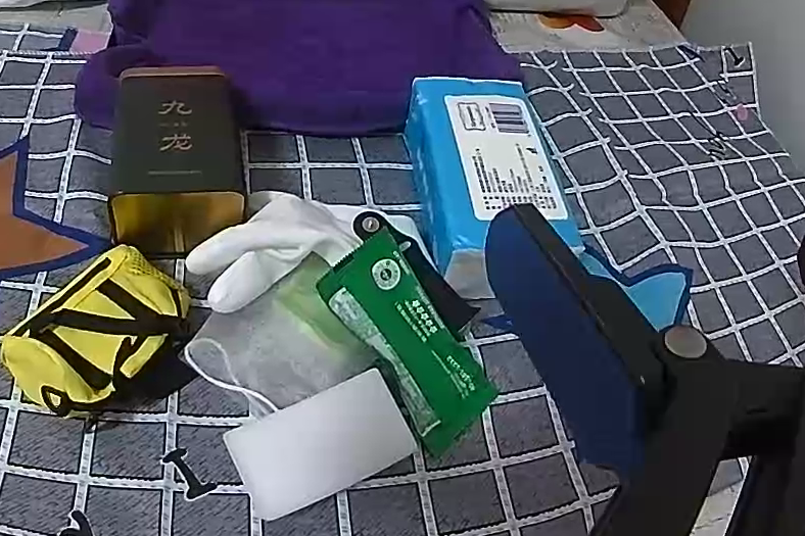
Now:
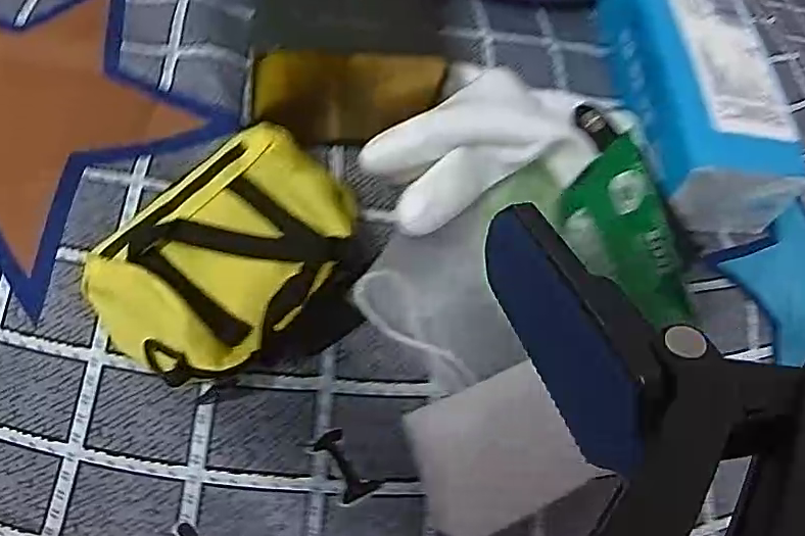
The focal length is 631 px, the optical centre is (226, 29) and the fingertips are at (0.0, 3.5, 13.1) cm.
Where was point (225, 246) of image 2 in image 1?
[95, 326]
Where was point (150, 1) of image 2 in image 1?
[46, 158]
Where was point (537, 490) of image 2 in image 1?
[339, 479]
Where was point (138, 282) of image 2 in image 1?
[35, 349]
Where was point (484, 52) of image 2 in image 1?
[303, 178]
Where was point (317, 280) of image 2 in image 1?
[156, 344]
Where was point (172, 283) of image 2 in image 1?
[57, 349]
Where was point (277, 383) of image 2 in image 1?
[137, 418]
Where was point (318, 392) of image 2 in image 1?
[166, 423]
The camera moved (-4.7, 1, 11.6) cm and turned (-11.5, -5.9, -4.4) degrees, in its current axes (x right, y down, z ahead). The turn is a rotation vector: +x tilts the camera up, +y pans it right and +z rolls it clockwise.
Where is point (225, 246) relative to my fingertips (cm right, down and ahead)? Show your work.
Match in image 1: (95, 326)
Lens distortion: too large to triangulate
Depth ≈ 22.7 cm
Right of the camera ≈ 0.0 cm
Down from the camera ≈ 8.1 cm
Offset = (right, down, depth) − fingertips = (0.0, 8.1, 22.7) − (0.0, 3.5, 13.1) = (0.0, 4.6, 9.6) cm
If I closed now, would that point be between the fingertips? no
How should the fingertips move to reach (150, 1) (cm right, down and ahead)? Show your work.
Match in image 1: (46, 158)
Lens distortion: too large to triangulate
Depth ≈ 34.3 cm
Right of the camera = (x − centre x) × depth ÷ focal length = (150 − 226) × 34.3 ÷ 631 = -4.1 cm
Down from the camera = (y − centre y) × depth ÷ focal length = (1 − 29) × 34.3 ÷ 631 = -1.5 cm
Offset = (right, down, depth) − fingertips = (-4.1, -1.5, 34.3) − (0.0, 3.5, 13.1) = (-4.1, -5.0, 21.2) cm
If I closed now, would that point be between the fingertips? no
